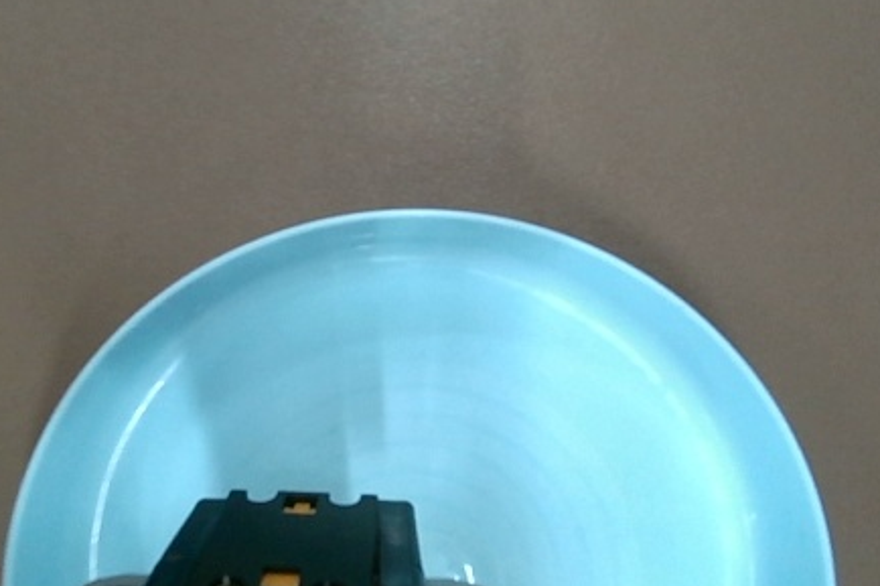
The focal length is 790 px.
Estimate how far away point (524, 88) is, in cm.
18.7
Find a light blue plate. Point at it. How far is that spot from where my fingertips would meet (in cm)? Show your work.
Where the fingertips would meet: at (299, 573), depth: about 16.4 cm
Light blue plate: at (475, 368), depth: about 18.6 cm
Ahead = object depth - fingertip depth = 18.6 - 16.4 = 2.2 cm
Right of the fingertips: about 4.0 cm
Down from the fingertips: about -4.1 cm
Total distance = sqrt(ahead^2 + right^2 + down^2) = sqrt(2.2^2 + 4.0^2 + (-4.1)^2) = 6.1 cm
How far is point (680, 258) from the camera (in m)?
0.189
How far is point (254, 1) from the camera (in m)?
0.186
